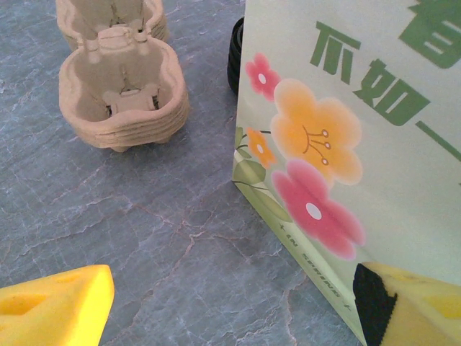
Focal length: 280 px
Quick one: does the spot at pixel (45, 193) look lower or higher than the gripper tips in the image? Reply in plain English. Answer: The spot at pixel (45, 193) is higher in the image.
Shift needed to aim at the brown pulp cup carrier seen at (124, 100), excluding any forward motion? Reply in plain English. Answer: 10.9cm to the left and 1.4cm up to line up with the brown pulp cup carrier seen at (124, 100).
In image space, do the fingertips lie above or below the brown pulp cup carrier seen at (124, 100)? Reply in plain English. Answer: The fingertips appear below the brown pulp cup carrier seen at (124, 100) in the image.
